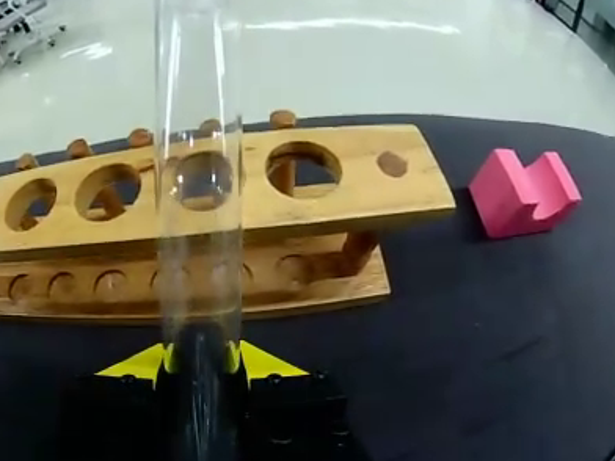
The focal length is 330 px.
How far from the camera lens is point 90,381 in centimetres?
6.7

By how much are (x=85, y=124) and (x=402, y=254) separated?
5.499ft

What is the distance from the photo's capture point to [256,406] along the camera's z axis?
7.1 cm

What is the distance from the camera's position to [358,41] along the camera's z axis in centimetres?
186.6

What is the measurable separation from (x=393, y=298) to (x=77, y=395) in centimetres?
14.6

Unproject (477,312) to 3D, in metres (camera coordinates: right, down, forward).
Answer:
(0.100, 0.045, 0.168)

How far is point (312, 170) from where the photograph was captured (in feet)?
0.664

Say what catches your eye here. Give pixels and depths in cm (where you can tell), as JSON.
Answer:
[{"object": "wooden rack", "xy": [46, 229], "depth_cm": 7.6}, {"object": "clear glass test tube", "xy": [198, 160]}, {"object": "pink block", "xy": [523, 193]}]

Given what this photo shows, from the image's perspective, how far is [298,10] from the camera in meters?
2.060

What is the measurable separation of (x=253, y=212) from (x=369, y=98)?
65.18 inches

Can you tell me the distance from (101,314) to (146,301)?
0.97 inches

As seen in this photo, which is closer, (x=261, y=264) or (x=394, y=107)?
(x=261, y=264)

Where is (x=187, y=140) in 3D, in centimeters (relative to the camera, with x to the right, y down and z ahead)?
(-3.0, -2.3, 7.8)

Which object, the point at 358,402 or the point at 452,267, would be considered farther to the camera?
the point at 452,267

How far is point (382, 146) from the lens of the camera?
102 millimetres

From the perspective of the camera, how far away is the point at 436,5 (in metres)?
2.477

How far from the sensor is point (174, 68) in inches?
3.23
